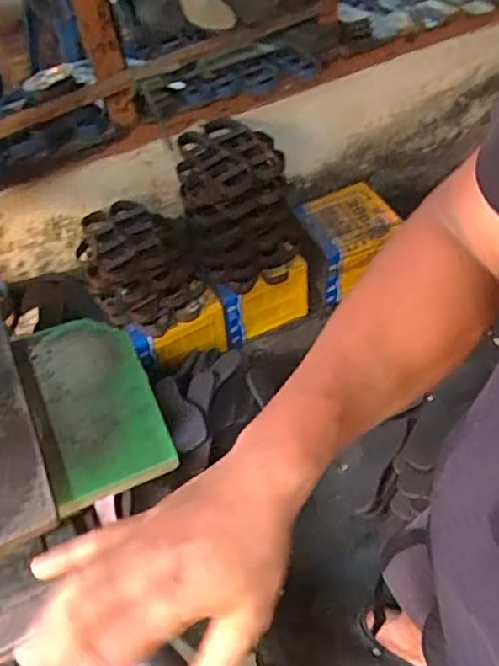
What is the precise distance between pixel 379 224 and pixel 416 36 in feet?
1.663

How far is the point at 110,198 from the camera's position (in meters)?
1.453

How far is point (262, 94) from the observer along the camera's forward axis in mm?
1430

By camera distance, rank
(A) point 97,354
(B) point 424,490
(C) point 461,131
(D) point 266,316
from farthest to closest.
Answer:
(C) point 461,131, (D) point 266,316, (B) point 424,490, (A) point 97,354

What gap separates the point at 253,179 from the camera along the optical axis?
1363 millimetres

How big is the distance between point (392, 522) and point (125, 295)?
79.9 centimetres

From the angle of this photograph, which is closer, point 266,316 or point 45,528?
point 45,528

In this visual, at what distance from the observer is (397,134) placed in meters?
1.770

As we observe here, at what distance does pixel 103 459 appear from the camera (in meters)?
0.654

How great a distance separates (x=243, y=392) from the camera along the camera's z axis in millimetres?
1414

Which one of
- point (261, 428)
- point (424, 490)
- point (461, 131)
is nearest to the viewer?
point (261, 428)

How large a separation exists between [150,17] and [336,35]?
0.483 metres

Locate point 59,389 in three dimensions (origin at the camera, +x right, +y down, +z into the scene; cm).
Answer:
(-22.6, 6.7, 70.5)

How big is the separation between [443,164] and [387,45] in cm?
50.9

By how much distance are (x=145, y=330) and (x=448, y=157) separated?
45.27 inches

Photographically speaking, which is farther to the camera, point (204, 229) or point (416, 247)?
point (204, 229)

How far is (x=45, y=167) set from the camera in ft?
4.241

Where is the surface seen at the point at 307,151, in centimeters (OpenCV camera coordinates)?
(16.1, -50.3, 163.4)

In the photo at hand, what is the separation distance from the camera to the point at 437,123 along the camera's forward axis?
181.4 cm

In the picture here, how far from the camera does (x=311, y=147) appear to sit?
1.629m

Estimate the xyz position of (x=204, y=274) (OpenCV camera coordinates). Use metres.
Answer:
(-0.112, -0.143, 1.458)

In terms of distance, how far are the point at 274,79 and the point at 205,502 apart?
130.0 cm

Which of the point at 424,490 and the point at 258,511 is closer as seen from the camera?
the point at 258,511
